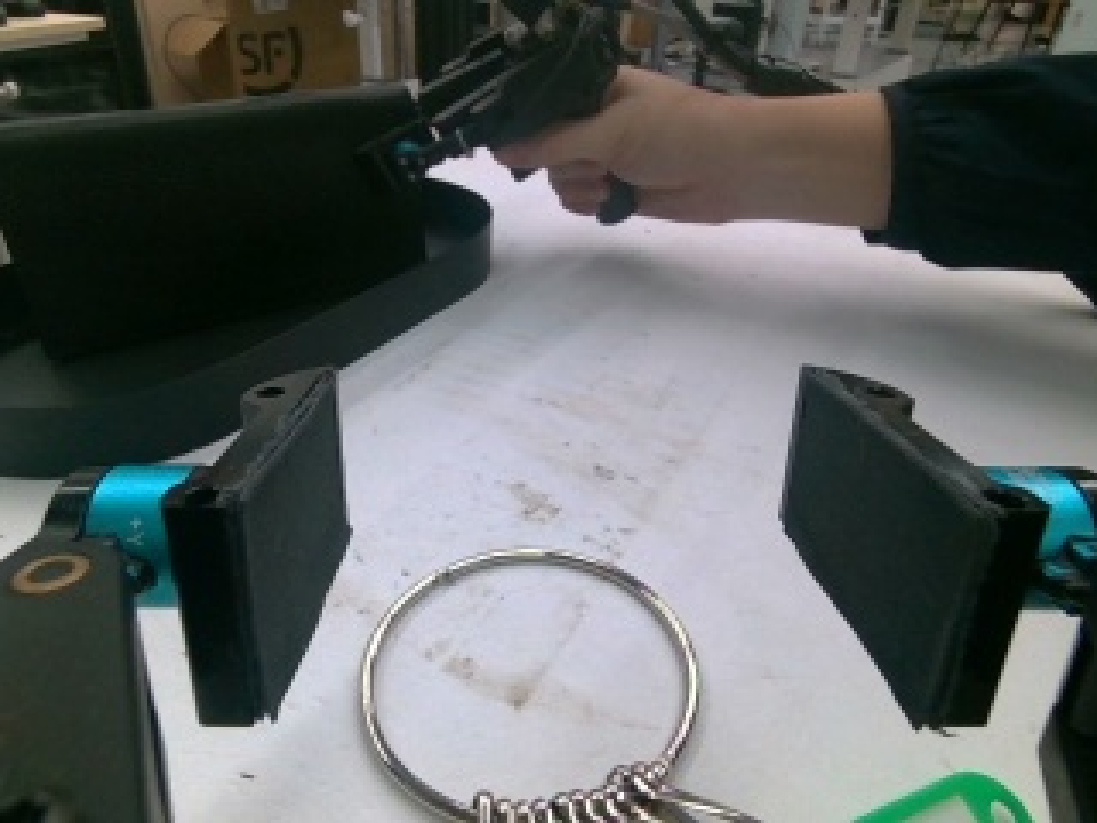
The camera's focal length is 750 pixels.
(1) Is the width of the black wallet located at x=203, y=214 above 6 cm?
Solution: yes
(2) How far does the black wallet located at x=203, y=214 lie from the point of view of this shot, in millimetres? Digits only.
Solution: 354
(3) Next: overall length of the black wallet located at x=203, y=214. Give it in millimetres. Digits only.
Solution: 194
